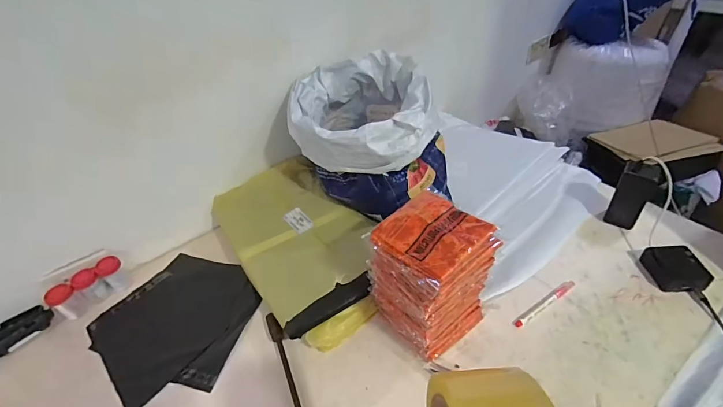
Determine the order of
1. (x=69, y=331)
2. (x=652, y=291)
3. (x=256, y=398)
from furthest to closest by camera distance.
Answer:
(x=69, y=331) > (x=652, y=291) > (x=256, y=398)

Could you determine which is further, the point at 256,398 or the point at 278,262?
the point at 278,262

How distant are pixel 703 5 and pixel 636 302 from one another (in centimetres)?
177.2

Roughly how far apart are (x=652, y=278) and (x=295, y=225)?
67.1cm

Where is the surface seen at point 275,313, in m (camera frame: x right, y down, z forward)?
(-0.151, 0.192, 0.638)

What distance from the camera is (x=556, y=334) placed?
596mm

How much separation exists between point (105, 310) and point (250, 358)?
352 millimetres

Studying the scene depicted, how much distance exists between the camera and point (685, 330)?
0.587 metres

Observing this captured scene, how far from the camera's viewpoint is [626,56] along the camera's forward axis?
1.209 meters

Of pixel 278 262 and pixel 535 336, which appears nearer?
pixel 535 336

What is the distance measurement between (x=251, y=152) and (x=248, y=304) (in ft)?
1.143

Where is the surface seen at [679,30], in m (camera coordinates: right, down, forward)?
(1.467, -0.796, 1.688)

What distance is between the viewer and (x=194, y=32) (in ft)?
2.189

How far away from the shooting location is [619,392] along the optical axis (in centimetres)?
51.8

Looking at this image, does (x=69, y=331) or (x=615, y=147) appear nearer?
(x=69, y=331)

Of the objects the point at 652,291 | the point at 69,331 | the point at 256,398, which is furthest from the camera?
the point at 69,331

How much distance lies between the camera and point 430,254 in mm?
478

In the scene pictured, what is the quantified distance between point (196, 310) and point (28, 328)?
328 mm

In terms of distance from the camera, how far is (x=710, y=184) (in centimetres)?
117.5

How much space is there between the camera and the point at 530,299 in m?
0.642

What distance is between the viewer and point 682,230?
787mm

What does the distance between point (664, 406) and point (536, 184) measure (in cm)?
55.5

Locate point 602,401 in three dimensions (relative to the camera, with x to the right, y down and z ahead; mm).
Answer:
(340, 279, 517)
